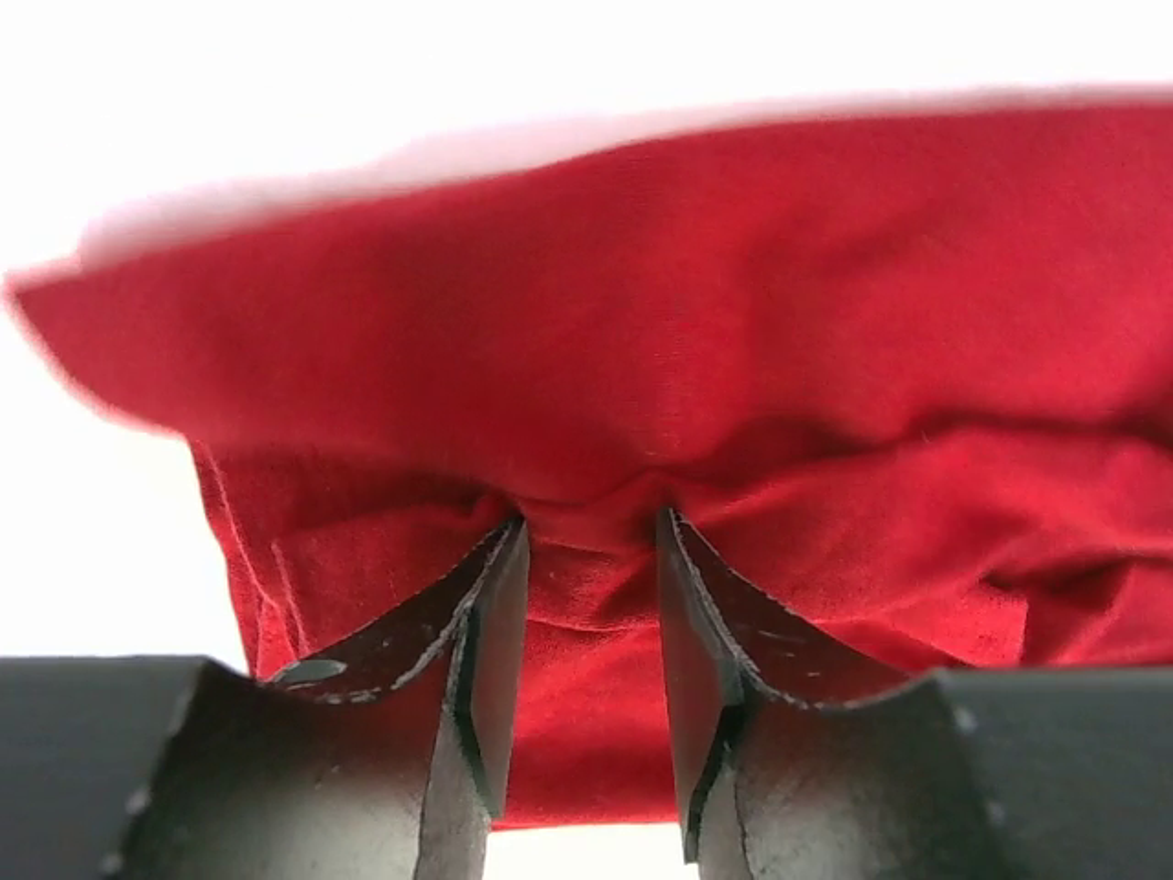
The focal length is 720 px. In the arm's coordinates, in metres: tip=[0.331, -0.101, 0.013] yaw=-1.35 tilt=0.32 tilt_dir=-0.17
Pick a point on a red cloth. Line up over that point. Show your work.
Red cloth: pixel (873, 343)
Spot straight below the gripper: (588, 532)
Gap right in the image ≈ 0.059 m
Gap up in the image ≈ 0.035 m
Image right, in the arm's axes = (cos(yaw), sin(yaw)) = (cos(-1.35), sin(-1.35)) = (0.219, -0.976)
Image up, in the arm's axes = (-sin(yaw), cos(yaw)) = (0.976, 0.219)
Move = gap right × image right + gap up × image up = 0.059 × (0.219, -0.976) + 0.035 × (0.976, 0.219) = (0.047, -0.050) m
Target = tip + move = (0.331, -0.101) + (0.047, -0.050) = (0.378, -0.151) m
Length of the move = √(0.047² + (-0.050)²) = 0.069 m
Lined up before the move (within 0.02 m)? 0.069 ≥ 0.02, so no
